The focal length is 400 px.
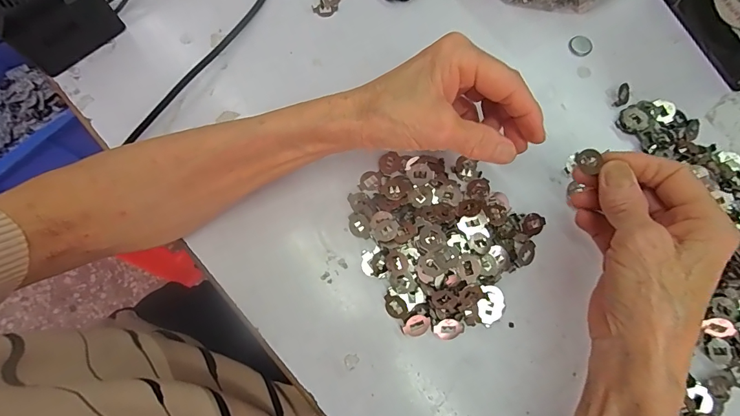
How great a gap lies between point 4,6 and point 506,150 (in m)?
0.371

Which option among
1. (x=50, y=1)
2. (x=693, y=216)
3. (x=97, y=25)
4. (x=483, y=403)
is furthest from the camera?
(x=97, y=25)

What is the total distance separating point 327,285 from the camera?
28.6 cm

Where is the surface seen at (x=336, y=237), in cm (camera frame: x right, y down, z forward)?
(-2.5, 2.2, 29.5)

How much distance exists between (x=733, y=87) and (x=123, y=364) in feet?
1.776

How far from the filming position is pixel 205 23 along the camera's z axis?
0.347 m

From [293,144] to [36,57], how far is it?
232 millimetres

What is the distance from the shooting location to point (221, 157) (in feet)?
0.838

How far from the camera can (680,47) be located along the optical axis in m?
0.351

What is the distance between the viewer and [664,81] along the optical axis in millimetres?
338

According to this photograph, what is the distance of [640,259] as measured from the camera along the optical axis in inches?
7.98

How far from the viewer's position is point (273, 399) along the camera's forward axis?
400 millimetres

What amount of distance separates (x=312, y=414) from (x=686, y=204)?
1.287 feet

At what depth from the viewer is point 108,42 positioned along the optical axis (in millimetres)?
344

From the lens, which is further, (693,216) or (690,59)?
(690,59)

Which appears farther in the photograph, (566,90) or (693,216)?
(566,90)

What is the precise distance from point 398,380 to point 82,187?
0.236 m

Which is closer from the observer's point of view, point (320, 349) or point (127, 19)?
point (320, 349)

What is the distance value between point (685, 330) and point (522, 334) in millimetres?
103

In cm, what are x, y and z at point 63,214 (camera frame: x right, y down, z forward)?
(-18.7, 0.4, 24.2)

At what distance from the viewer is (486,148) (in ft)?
0.827

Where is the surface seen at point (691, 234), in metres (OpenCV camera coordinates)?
(0.168, 0.014, 0.208)

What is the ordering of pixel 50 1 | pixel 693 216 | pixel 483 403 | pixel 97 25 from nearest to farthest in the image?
1. pixel 693 216
2. pixel 483 403
3. pixel 50 1
4. pixel 97 25
